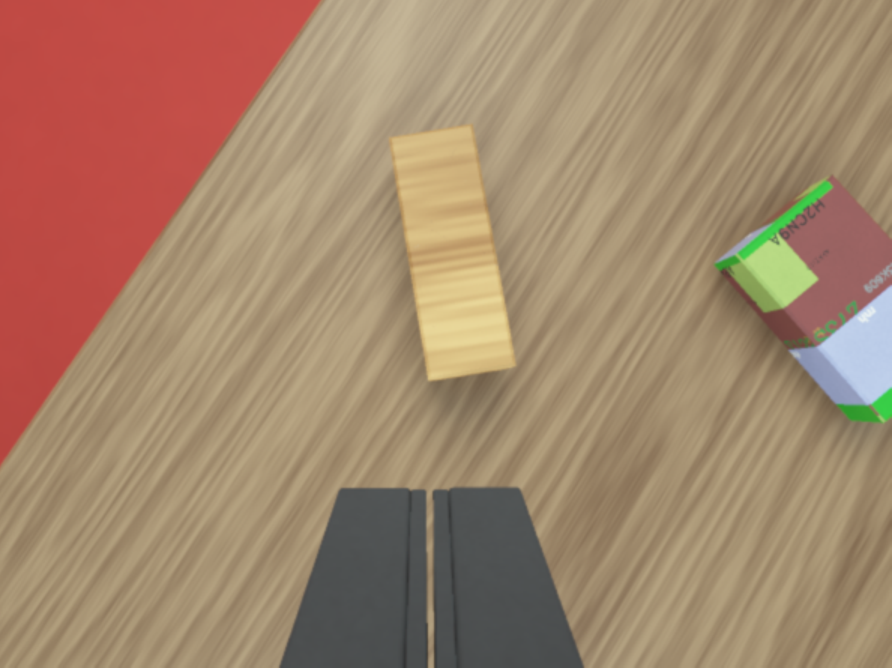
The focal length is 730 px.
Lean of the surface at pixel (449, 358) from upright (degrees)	90
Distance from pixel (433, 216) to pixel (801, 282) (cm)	10
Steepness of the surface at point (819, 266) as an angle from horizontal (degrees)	0
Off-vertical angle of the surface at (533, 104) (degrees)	90
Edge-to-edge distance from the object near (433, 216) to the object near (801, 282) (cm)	7
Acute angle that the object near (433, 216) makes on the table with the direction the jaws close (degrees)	81
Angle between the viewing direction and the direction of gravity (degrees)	5
